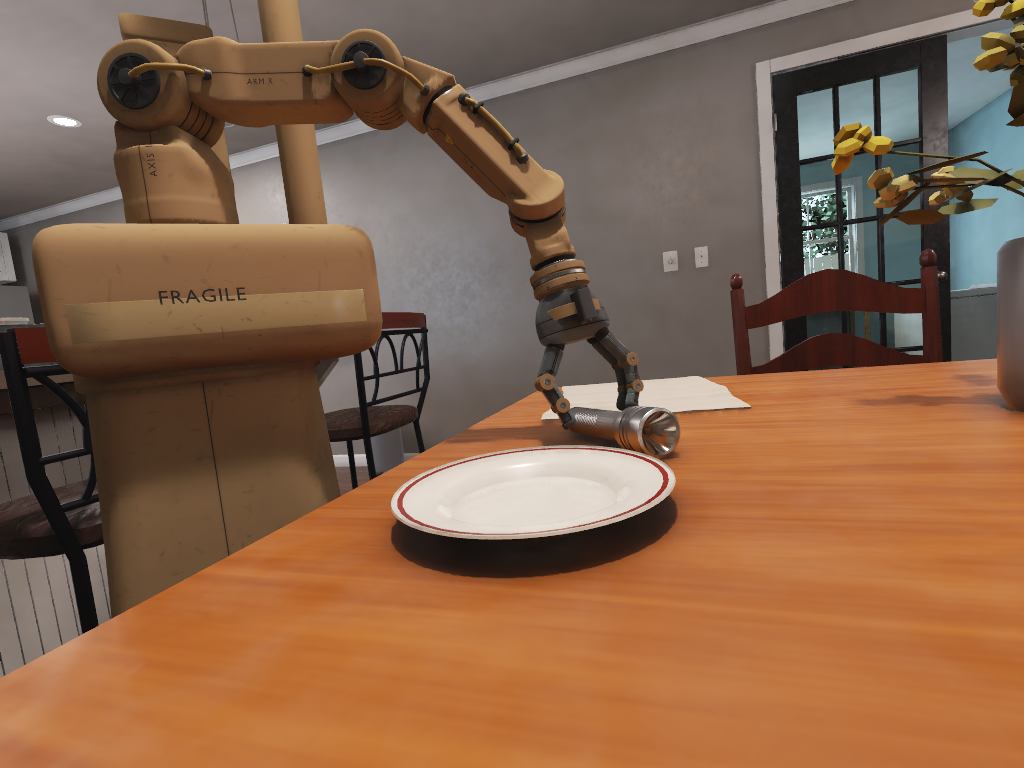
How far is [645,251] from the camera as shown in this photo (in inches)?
115.90

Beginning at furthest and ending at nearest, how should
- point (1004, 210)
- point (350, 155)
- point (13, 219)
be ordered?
point (13, 219) > point (1004, 210) > point (350, 155)

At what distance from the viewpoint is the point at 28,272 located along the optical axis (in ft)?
15.427

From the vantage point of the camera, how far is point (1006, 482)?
1.003 feet

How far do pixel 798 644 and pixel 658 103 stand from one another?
126.54 inches

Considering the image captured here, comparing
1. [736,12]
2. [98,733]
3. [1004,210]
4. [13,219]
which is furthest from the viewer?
[13,219]

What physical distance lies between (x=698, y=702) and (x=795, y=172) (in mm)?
3123

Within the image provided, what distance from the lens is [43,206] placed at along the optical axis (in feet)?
14.449

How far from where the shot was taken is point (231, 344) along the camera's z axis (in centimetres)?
47.2

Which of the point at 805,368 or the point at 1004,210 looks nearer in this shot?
the point at 805,368

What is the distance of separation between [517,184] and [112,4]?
2.695 m

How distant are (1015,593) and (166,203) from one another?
67.9cm

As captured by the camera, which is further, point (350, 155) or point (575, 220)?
point (350, 155)

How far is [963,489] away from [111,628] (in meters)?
0.477

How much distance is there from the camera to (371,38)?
19.35 inches

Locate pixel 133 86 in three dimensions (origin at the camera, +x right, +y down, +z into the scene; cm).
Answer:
(-37.5, -29.5, 49.2)

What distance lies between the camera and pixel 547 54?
281.3cm

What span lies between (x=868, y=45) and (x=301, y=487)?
10.881 feet

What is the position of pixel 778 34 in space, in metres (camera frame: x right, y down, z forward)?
(1.393, -1.826, 2.599)

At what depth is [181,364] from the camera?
0.465m

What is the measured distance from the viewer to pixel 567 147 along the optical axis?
118.39 inches

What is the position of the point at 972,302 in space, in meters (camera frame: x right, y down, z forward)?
(3.686, -0.652, 3.981)

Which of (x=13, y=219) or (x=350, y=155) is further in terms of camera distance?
(x=13, y=219)
